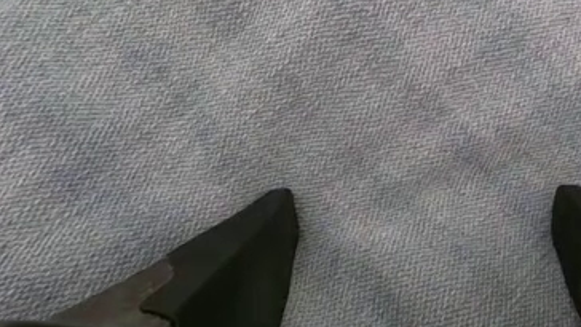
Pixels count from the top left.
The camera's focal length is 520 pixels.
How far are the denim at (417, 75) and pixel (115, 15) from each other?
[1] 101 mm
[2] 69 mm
2
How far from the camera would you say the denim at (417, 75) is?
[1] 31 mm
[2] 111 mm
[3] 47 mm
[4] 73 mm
2
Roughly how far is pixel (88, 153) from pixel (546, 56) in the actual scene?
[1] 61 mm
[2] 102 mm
2
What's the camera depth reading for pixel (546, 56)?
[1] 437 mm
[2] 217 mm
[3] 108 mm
3
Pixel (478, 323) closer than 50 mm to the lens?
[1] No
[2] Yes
1
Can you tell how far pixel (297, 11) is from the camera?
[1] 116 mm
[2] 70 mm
1
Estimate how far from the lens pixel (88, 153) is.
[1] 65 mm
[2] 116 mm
2
